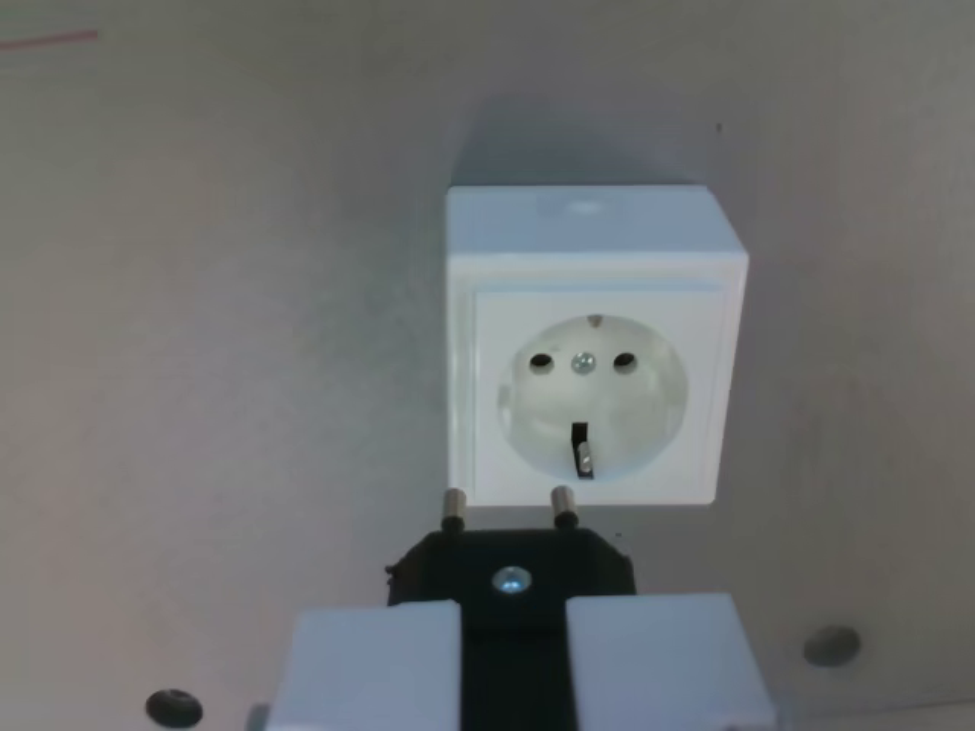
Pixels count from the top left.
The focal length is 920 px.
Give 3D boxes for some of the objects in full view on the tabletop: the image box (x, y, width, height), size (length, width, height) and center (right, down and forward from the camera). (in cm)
- white power socket: [446, 186, 302, 320], [6.0, 6.0, 5.3], [2.1, -0.7, 21.5] cm

